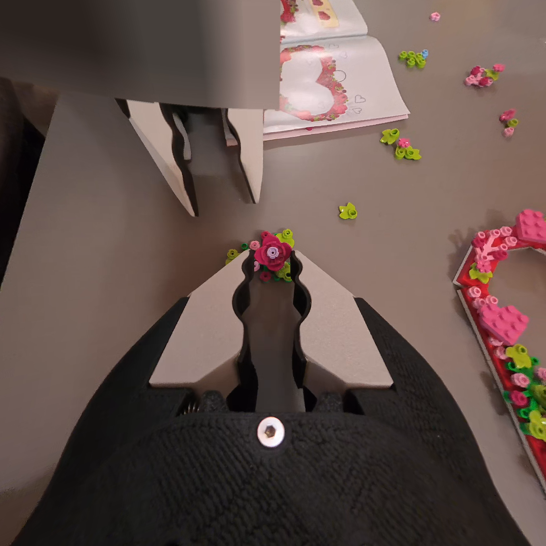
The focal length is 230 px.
Depth check: which is nearer the camera, the spot at pixel (147, 225) or the spot at pixel (216, 303)? the spot at pixel (216, 303)
How far is the spot at pixel (476, 153) from where the picture was taken? approx. 0.205 m
What's the as-the-crow-flies distance from the spot at pixel (72, 350) to the spot at pixel (375, 315)? approx. 0.188 m
